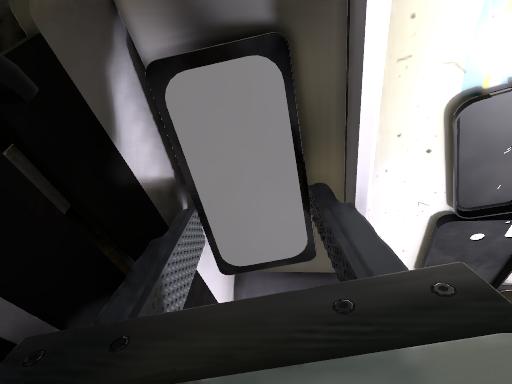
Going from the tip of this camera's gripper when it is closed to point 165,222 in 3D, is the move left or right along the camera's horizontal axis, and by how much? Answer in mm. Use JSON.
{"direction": "left", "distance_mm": 53}

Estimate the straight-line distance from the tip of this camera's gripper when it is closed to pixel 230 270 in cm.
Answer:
5.0

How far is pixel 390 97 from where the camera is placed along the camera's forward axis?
7.52 inches

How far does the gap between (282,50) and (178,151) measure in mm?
72

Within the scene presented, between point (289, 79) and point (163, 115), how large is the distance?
0.064 m

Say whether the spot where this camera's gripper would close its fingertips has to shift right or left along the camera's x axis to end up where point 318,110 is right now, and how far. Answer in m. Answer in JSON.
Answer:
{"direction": "right", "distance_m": 0.035}

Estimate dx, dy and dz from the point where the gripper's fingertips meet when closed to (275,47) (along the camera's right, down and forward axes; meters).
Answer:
(0.009, -0.079, -0.048)

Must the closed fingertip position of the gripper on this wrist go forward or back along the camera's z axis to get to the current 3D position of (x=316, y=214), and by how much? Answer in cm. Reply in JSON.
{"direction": "back", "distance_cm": 2.1}

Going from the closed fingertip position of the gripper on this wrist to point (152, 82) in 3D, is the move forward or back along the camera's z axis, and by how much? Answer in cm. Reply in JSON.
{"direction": "back", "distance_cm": 4.2}

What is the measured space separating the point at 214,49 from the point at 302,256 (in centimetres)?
13.7

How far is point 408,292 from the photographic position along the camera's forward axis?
0.065 meters

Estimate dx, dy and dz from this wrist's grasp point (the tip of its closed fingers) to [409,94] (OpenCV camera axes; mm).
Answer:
(95, -74, 3)

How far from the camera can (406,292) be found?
0.213 ft

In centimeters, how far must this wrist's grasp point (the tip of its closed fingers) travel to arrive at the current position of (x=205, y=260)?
7.3

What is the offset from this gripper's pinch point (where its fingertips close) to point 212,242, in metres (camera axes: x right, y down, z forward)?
(-0.027, 0.019, 0.010)

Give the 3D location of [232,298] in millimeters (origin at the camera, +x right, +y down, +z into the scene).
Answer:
(-23, 102, 292)

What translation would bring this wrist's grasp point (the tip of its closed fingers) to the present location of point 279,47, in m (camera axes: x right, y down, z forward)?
(0.011, -0.079, -0.048)

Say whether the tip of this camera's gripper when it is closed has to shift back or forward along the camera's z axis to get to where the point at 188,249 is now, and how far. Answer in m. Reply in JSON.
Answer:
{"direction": "back", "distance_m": 0.030}

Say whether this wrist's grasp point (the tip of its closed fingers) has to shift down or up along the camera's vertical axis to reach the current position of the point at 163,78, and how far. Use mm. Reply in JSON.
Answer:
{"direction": "up", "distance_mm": 67}

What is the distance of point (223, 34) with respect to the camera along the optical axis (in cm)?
14.5
